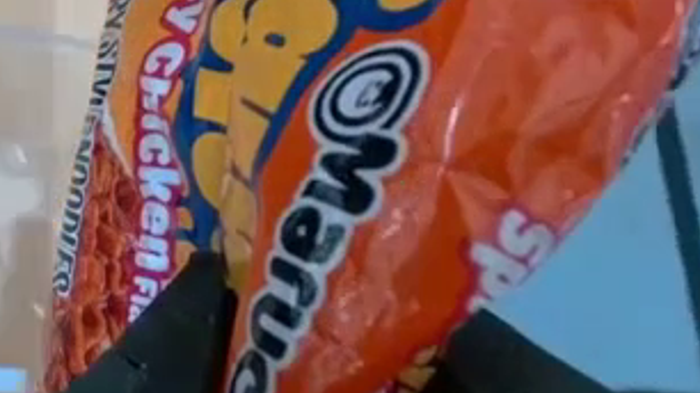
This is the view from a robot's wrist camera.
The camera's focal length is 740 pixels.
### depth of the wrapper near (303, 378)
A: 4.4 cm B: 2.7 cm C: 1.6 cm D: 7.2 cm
D

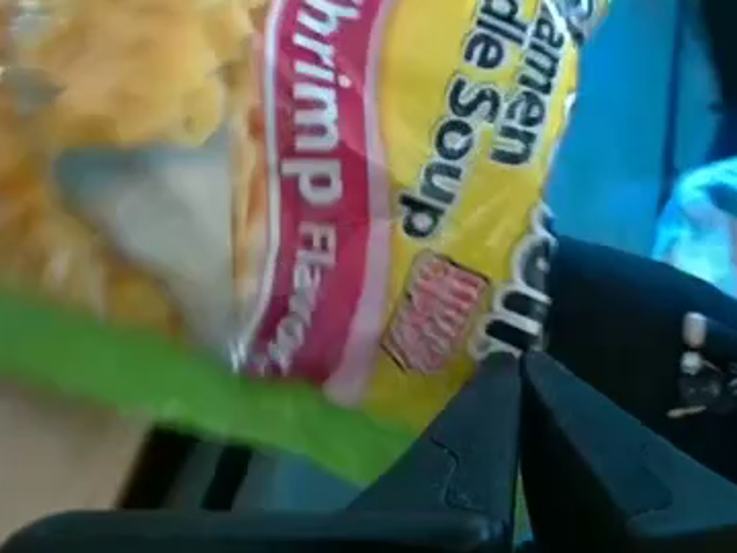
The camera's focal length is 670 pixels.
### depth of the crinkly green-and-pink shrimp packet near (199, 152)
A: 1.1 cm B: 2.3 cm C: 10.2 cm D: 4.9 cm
C

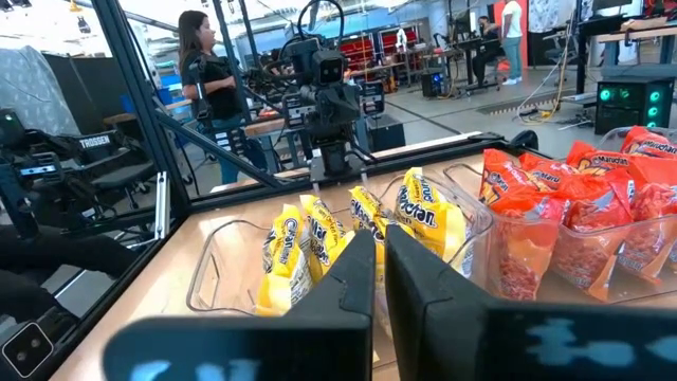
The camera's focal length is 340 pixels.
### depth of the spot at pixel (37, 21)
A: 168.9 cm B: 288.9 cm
B

